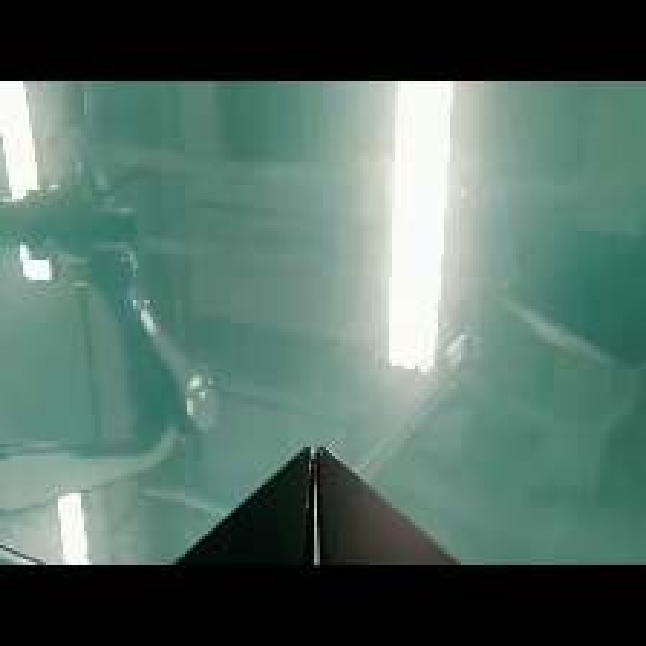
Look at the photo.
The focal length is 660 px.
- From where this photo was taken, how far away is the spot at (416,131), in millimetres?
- 220 mm, roughly.
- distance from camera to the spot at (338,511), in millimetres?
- I'd say 127 mm.
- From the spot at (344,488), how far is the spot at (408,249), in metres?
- approx 0.123 m
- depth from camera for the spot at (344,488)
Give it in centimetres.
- Somewhere near 13.8 cm.
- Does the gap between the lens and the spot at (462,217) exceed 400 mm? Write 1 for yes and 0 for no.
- 0
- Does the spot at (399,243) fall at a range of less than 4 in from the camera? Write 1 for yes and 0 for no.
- 0
